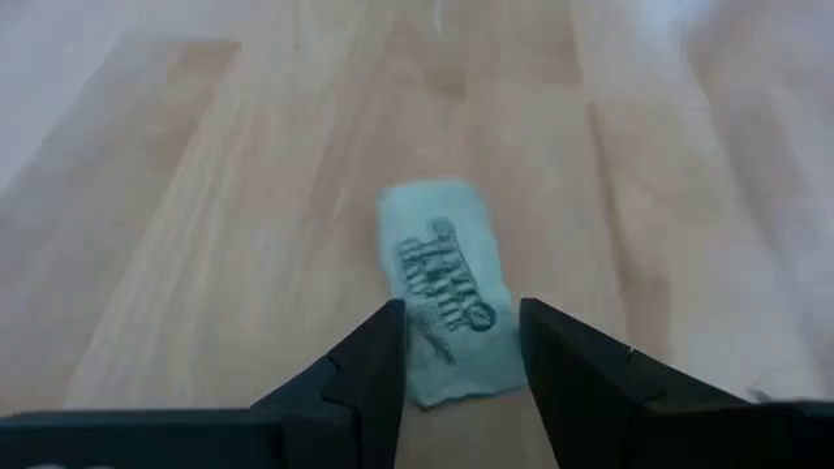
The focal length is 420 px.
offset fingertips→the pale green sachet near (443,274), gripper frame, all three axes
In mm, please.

4 millimetres left; 6 millimetres up; 10 millimetres forward

